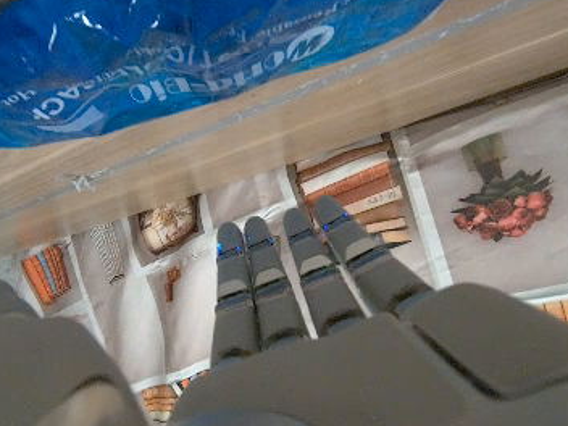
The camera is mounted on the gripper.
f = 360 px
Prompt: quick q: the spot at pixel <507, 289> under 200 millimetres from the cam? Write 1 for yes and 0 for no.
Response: 0

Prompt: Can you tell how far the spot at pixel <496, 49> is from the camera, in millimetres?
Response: About 341 millimetres.

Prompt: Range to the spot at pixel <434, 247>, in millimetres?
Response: 504 millimetres.

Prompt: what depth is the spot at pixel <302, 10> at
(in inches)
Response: The spot at pixel <302, 10> sits about 6.4 inches away.

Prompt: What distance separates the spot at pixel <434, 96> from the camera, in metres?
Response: Close to 0.430 metres.

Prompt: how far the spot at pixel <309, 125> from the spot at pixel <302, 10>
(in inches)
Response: Just about 9.4 inches.

